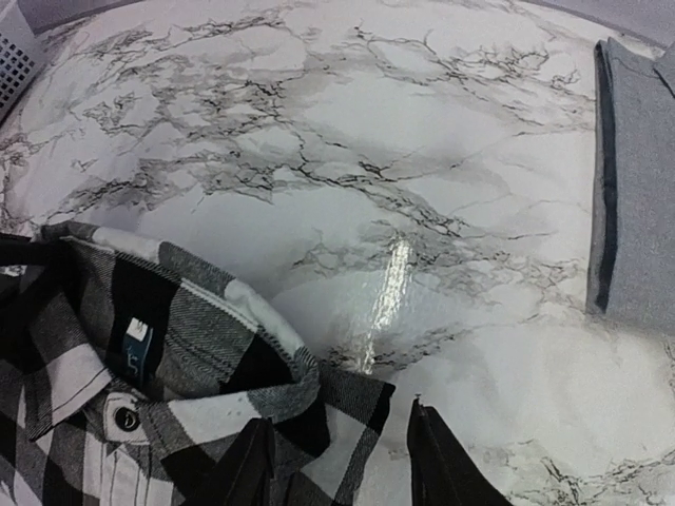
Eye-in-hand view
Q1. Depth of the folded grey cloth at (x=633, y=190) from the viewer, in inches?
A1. 6.0 in

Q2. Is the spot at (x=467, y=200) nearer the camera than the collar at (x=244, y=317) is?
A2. no

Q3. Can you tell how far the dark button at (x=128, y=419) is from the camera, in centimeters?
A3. 13.6 cm

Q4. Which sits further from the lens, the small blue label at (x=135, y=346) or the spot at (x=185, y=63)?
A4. the spot at (x=185, y=63)

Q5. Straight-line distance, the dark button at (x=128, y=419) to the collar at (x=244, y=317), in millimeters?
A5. 79 mm

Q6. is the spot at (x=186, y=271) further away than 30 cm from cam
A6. no

